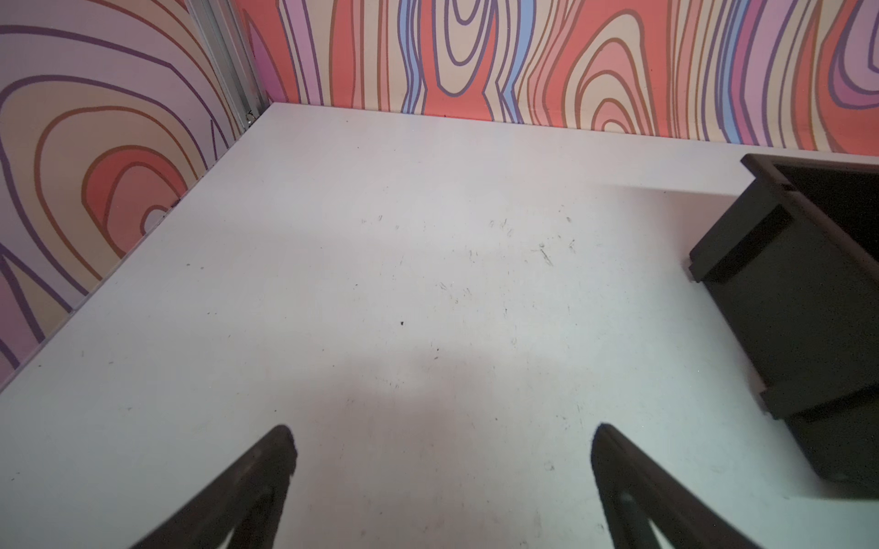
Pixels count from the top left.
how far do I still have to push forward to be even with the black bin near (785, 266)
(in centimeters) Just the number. 9.3
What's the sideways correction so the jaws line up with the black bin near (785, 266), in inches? 7.8 right
